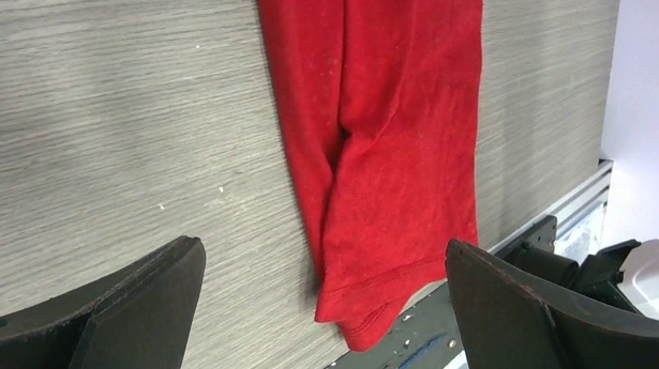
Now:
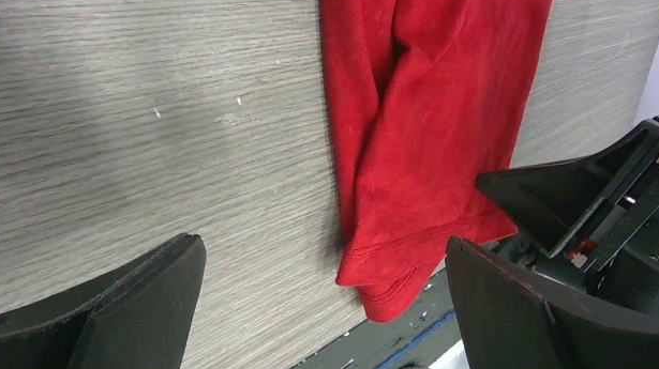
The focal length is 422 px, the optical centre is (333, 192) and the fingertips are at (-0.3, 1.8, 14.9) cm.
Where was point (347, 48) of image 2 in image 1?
[302, 140]
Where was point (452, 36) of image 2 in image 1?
[388, 117]
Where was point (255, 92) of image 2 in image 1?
[234, 181]
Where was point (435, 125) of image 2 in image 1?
[387, 185]
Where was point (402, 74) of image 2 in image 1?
[349, 152]
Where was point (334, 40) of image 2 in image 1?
[291, 135]
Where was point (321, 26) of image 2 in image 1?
[281, 125]
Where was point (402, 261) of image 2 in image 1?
[372, 298]
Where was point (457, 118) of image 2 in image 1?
[407, 176]
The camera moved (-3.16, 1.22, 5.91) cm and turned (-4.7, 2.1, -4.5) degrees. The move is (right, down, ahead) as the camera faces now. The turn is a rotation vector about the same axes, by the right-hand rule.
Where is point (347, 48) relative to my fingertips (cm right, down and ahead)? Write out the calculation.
In image 1: (302, 140)
Lens distortion: small
With the camera's turn undone = (302, 140) rotated by (4.7, -2.1, 4.5) degrees = (291, 101)
Disparity in x = 291 − 347 = -56 px
Pixels from centre = 291 − 333 = -42 px
Depth = (focal length × move right − pixels from centre × move ahead) ÷ disparity = (422 × (-3.16) − (-42) × 5.91) ÷ (-56) = (-1333.52 − (-248.22)) ÷ (-56) = -1085.3 ÷ (-56) = 19.4 cm
Right of the camera = (x − centre x) × depth ÷ focal length = (347 − 333) × 19.4 ÷ 422 = 0.6 cm
Down from the camera = (y − centre y) × depth ÷ focal length = (48 − 192) × 19.4 ÷ 422 = -6.6 cm
From the fingertips = (right, down, depth) − fingertips = (0.6, -6.6, 19.4) − (-0.3, 1.8, 14.9) = (0.9, -8.4, 4.5) cm
If I closed now, would that point be between the fingertips? no
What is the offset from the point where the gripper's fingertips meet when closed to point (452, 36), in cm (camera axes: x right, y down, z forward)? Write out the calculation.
In image 1: (388, 117)
Lens distortion: small
With the camera's turn undone = (388, 117) rotated by (4.7, -2.1, 4.5) degrees = (380, 85)
Disparity in x = 380 − 452 = -72 px
Pixels from centre = 380 − 333 = 47 px
Depth = (focal length × move right − pixels from centre × move ahead) ÷ disparity = (422 × (-3.16) − 47 × 5.91) ÷ (-72) = (-1333.52 − 277.77) ÷ (-72) = -1611.29 ÷ (-72) = 22.4 cm
Right of the camera = (x − centre x) × depth ÷ focal length = (452 − 333) × 22.4 ÷ 422 = 6.3 cm
Down from the camera = (y − centre y) × depth ÷ focal length = (36 − 192) × 22.4 ÷ 422 = -8.3 cm
From the fingertips = (right, down, depth) − fingertips = (6.3, -8.3, 22.4) − (-0.3, 1.8, 14.9) = (6.6, -10.1, 7.5) cm
If I closed now, would that point be between the fingertips? no
